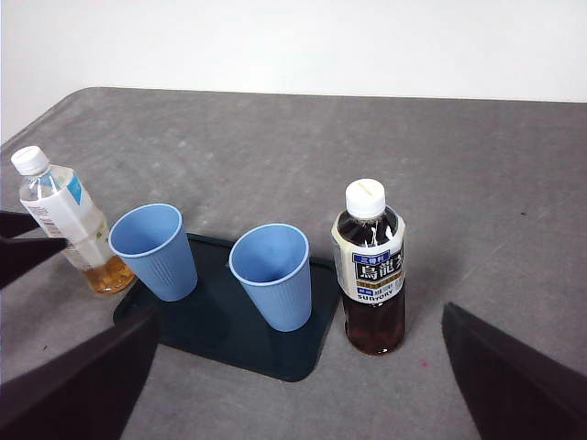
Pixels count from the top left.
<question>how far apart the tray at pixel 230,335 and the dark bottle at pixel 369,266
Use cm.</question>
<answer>22.1 cm</answer>
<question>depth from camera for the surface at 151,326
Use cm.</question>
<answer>11.7 cm</answer>
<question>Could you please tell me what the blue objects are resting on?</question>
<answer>A black tray</answer>
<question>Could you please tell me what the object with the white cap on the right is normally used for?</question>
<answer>Holding a drink</answer>
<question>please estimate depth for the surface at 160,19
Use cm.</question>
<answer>84.5 cm</answer>
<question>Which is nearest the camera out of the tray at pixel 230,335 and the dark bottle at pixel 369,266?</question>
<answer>the dark bottle</answer>
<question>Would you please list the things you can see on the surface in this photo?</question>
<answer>There are two blue cups, two bottles with white caps and a black tray.</answer>
